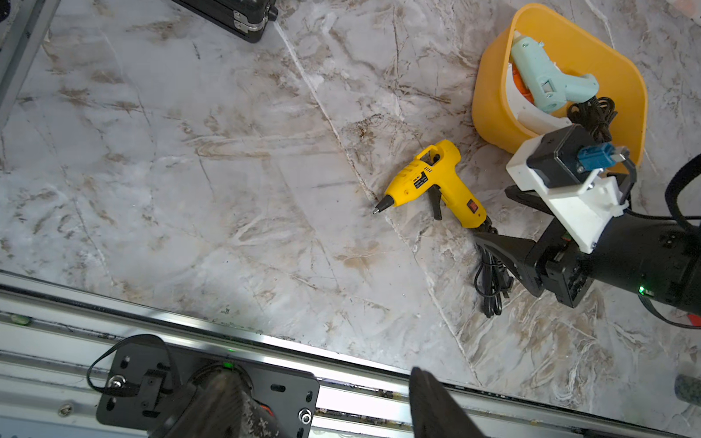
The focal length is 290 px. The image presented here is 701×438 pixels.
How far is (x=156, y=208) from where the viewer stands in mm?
277

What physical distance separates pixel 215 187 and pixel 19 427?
0.839ft

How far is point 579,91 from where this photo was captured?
16.45 inches

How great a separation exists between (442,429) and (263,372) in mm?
270

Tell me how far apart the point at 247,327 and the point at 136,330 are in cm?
10.3

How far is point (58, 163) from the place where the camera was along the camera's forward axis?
25.2 cm

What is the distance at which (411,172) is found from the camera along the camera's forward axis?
1.150 ft

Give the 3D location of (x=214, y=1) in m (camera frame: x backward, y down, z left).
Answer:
(-0.275, -0.197, 0.133)

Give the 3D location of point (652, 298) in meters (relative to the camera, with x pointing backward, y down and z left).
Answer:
(-0.231, 0.054, -0.218)

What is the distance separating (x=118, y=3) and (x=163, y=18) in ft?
0.137

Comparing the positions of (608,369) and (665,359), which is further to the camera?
(665,359)

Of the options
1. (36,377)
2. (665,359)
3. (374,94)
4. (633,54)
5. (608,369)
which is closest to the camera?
(36,377)

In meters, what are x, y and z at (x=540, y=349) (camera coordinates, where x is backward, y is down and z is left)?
(-0.429, 0.170, -0.263)

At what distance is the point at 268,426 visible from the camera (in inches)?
11.19

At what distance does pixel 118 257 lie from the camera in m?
0.263

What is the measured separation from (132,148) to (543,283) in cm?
40.8

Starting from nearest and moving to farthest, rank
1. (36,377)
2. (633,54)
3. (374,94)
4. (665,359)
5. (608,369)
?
1. (36,377)
2. (374,94)
3. (608,369)
4. (665,359)
5. (633,54)

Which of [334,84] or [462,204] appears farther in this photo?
[462,204]

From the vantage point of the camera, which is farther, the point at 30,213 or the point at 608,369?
the point at 608,369

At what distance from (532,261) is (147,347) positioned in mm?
357

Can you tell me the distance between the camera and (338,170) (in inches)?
13.67

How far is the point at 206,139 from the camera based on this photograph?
0.978 feet

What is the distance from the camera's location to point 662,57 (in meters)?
0.576
